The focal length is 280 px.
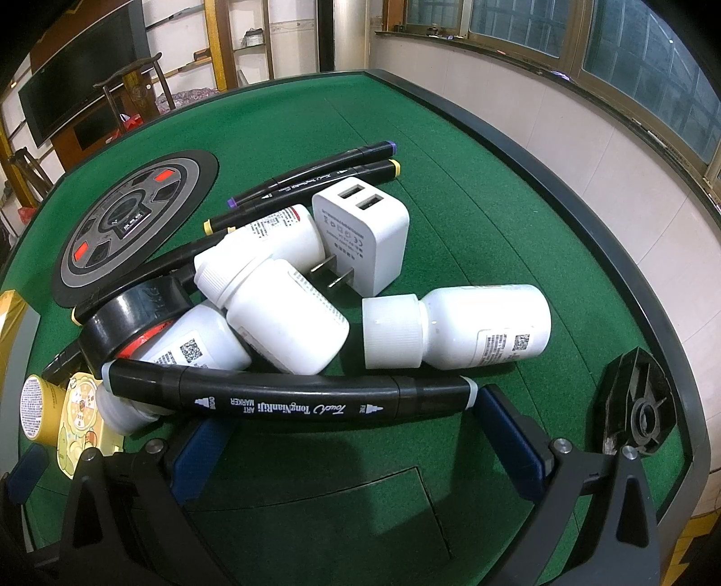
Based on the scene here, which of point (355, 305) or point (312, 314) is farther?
point (355, 305)

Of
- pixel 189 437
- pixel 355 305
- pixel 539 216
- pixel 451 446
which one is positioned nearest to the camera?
pixel 189 437

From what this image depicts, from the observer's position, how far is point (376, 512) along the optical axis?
8.4 centimetres

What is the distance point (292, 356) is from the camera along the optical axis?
8.8cm

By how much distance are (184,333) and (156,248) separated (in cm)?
12.3

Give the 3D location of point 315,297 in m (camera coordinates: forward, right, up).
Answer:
(0.093, -0.015, 0.002)

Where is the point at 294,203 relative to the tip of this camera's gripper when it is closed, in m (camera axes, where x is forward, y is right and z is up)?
(0.035, -0.042, 0.099)

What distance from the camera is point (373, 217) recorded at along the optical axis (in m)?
0.097

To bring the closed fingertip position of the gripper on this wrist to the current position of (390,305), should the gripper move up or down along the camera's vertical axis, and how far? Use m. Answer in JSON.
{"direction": "up", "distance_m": 0.036}

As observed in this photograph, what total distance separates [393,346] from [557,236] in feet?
0.556

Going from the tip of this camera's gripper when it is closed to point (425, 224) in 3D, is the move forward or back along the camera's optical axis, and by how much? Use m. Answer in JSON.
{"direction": "forward", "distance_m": 0.037}

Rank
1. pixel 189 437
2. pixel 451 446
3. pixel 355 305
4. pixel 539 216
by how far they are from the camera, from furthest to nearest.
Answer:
pixel 539 216 > pixel 355 305 > pixel 451 446 > pixel 189 437

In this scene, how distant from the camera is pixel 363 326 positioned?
0.316ft

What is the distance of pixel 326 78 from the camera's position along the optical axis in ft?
1.391

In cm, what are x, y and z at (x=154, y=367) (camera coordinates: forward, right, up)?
(7.4, -7.0, -2.2)

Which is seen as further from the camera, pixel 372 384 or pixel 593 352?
pixel 593 352

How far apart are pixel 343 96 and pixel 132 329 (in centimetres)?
41.4

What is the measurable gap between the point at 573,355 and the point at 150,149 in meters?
0.528

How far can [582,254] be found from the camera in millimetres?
159

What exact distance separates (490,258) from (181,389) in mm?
168

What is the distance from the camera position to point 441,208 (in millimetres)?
176

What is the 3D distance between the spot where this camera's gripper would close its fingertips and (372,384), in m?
0.040

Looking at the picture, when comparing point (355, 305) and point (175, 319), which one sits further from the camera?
point (355, 305)

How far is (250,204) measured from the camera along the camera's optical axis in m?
0.156

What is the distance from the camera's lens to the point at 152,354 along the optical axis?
0.078 meters

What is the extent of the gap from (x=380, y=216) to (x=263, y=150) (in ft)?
0.662

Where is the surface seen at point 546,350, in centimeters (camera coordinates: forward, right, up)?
(12.0, 9.9, -2.5)
